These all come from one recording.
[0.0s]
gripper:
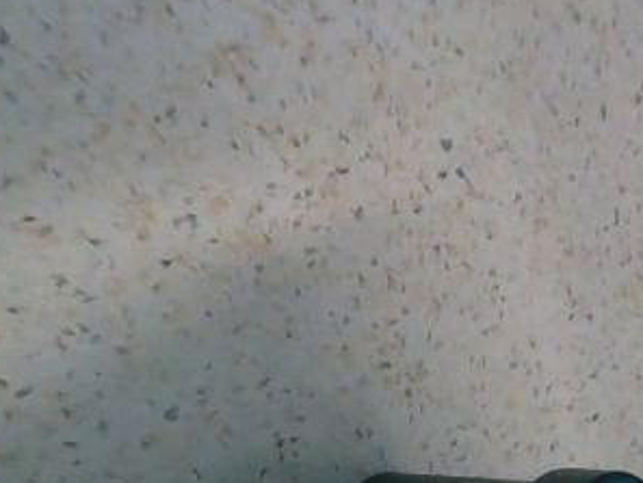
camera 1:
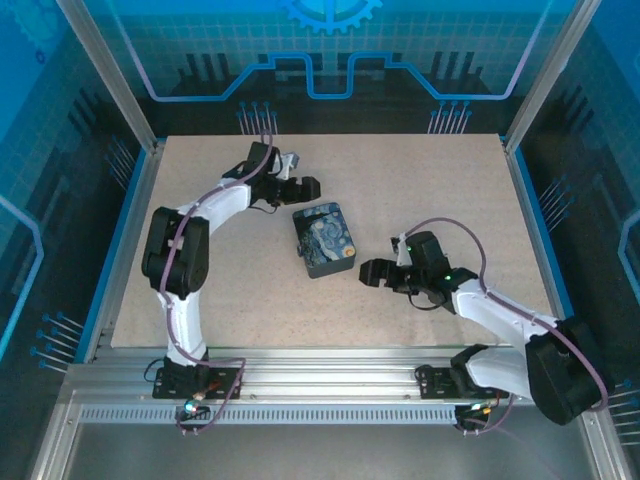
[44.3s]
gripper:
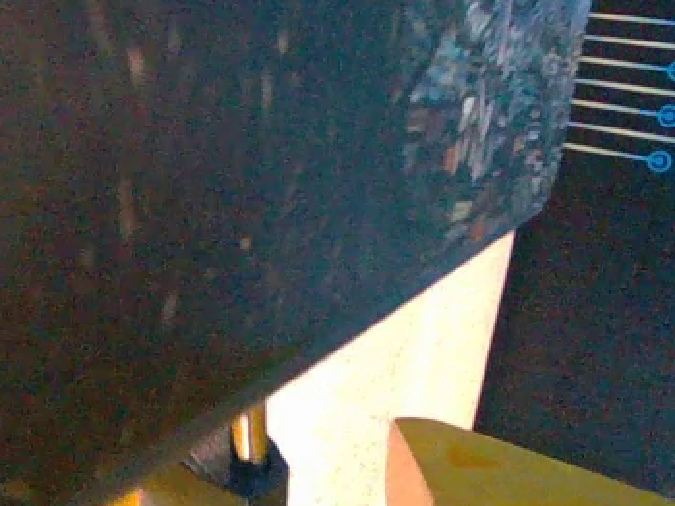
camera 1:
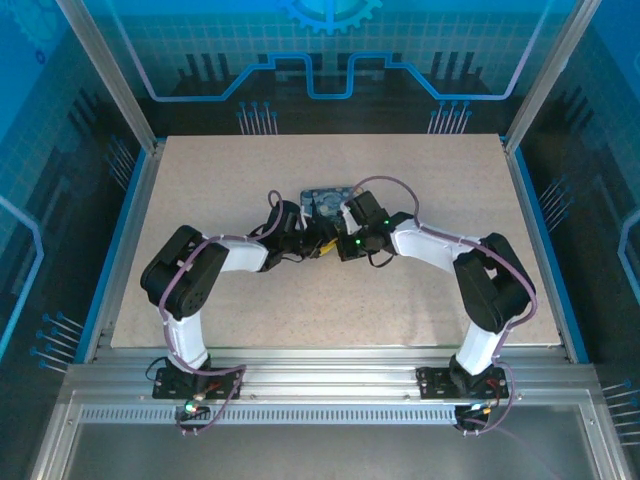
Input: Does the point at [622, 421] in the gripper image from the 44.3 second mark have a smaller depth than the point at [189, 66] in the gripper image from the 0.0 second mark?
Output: no
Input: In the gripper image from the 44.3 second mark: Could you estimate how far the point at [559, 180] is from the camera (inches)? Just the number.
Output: 26.2
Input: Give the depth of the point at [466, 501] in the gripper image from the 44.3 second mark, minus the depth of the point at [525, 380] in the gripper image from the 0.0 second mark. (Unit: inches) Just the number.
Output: -6.6
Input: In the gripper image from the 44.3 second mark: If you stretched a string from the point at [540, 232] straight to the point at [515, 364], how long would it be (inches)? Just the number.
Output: 4.6
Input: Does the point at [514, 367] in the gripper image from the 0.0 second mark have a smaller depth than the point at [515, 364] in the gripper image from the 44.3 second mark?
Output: yes
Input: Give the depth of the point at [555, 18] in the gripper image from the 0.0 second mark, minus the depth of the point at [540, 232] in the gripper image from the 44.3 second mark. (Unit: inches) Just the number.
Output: -15.7
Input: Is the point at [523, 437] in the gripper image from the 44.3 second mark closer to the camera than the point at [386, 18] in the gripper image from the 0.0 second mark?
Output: no
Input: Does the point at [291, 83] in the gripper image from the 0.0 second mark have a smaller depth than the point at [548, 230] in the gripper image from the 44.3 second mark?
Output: yes
